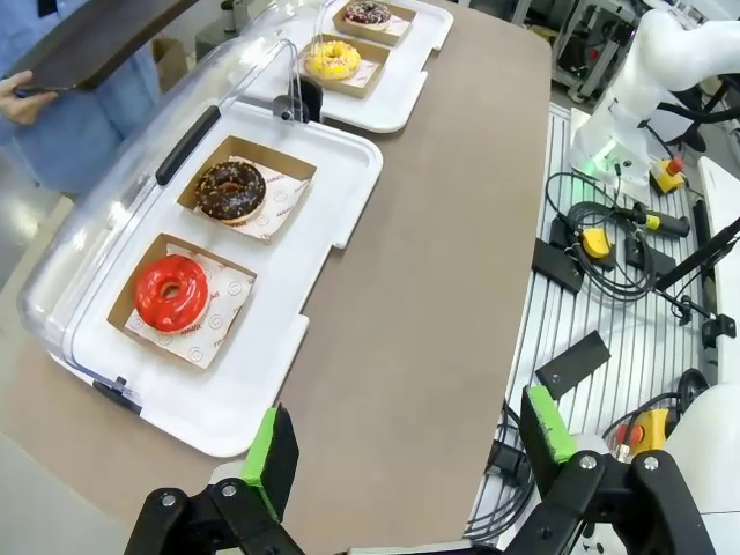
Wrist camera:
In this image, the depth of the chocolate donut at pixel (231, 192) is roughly 50.3 centimeters.
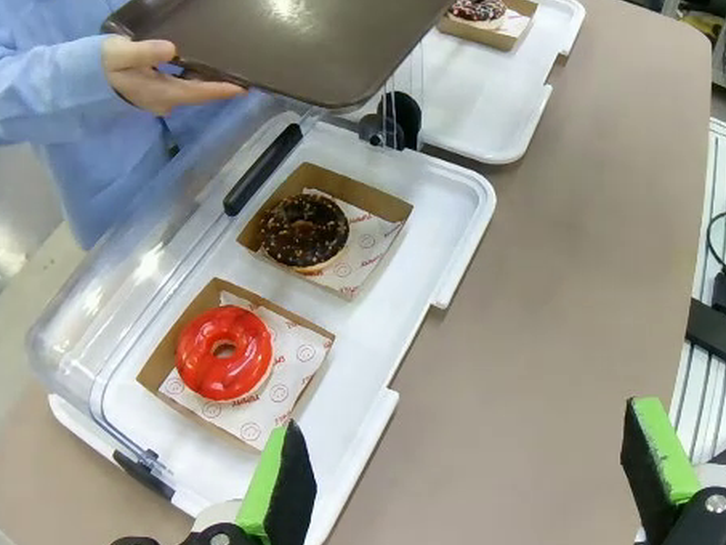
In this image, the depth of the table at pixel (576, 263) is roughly 60.1 centimeters.
